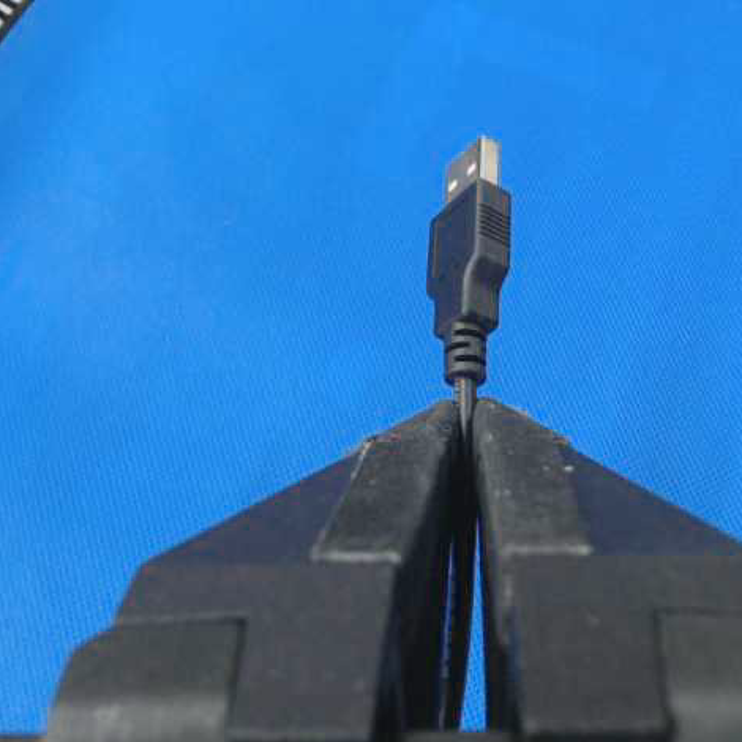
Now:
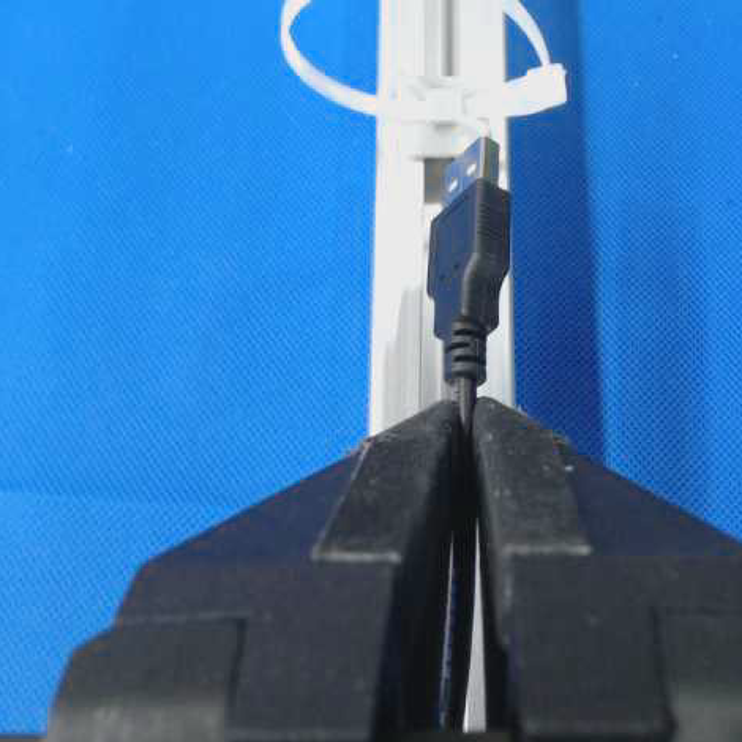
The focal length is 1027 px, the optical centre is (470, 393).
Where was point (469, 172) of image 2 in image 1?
moved
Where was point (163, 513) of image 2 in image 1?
out of view
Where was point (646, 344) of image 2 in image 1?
out of view
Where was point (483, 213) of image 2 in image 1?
moved
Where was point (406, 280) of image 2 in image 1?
out of view
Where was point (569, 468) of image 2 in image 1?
on the gripper
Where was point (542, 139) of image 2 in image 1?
out of view
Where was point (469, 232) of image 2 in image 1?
moved
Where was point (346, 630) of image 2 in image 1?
on the gripper
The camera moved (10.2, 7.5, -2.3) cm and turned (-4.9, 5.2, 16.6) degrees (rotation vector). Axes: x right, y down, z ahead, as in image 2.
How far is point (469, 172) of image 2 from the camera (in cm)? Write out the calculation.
In image 1: it moved, so can't triangulate
Estimated depth ~ 17.2 cm
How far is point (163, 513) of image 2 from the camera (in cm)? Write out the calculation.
In image 1: out of view, so can't triangulate
Estimated depth ~ 22.4 cm
